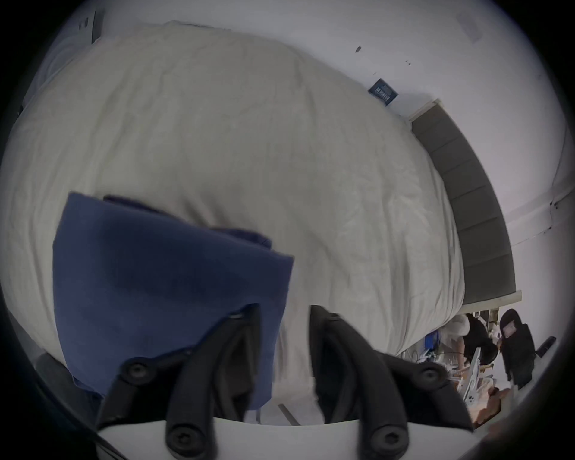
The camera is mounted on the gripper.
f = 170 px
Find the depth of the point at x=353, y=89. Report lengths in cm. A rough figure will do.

Around 54 centimeters

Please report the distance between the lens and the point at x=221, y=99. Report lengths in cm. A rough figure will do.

Around 20 centimeters

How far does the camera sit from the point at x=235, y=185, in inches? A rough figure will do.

Around 7 inches

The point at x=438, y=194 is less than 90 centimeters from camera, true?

Yes

